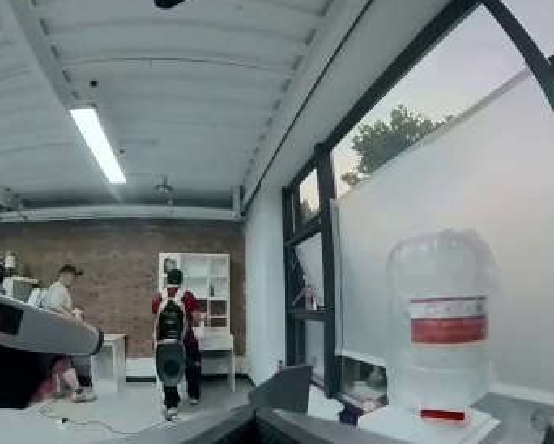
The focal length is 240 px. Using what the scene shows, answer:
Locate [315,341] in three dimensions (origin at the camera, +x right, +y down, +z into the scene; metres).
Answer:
(0.436, 1.262, 2.410)

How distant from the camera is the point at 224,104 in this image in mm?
2245

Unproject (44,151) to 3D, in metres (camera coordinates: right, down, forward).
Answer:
(-2.674, -1.017, 2.225)

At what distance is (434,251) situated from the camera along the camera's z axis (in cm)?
52.4

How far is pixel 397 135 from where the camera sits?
1.529m

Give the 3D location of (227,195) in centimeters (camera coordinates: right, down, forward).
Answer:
(-80.0, -45.2, 402.5)

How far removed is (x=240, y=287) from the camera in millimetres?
3766

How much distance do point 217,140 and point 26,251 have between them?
3.598m

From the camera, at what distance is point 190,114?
90.75 inches

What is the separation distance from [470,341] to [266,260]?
8.406ft

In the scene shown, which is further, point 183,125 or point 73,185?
point 73,185

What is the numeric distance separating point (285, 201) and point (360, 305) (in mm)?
1835

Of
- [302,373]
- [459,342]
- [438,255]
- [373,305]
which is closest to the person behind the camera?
[459,342]

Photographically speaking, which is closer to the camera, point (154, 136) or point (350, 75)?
point (350, 75)

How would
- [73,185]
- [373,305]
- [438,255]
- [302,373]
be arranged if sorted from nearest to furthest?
[438,255], [302,373], [373,305], [73,185]

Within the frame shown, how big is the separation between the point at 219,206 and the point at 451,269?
3.929 meters

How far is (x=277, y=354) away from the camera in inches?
101.20

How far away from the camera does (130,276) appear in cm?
330.2

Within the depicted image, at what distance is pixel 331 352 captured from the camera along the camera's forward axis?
1774 mm

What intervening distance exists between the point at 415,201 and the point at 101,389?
4022 millimetres

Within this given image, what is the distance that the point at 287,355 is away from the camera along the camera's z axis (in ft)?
8.456

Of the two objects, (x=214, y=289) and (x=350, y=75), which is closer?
(x=350, y=75)

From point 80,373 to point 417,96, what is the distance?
15.783 feet
